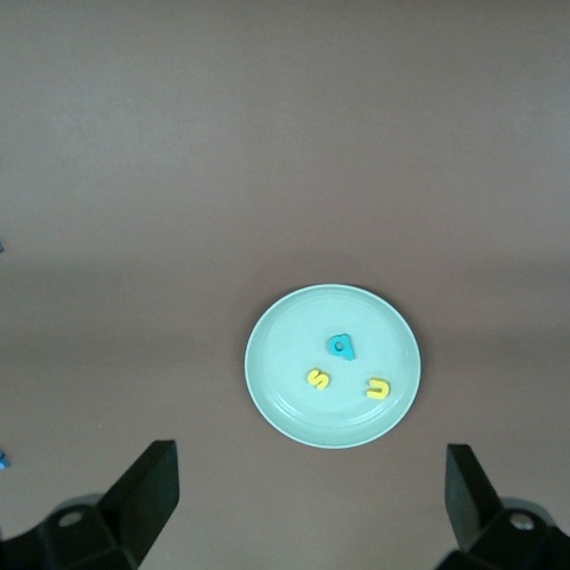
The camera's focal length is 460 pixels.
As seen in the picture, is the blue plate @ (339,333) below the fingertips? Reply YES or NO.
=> NO.
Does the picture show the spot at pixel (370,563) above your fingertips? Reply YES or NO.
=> NO.
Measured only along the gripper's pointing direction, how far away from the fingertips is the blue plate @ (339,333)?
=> 36.3 cm.
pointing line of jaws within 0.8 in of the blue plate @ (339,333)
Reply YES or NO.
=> NO.
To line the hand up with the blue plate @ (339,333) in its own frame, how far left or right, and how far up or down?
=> Right by 0.6 cm and down by 3.5 cm.
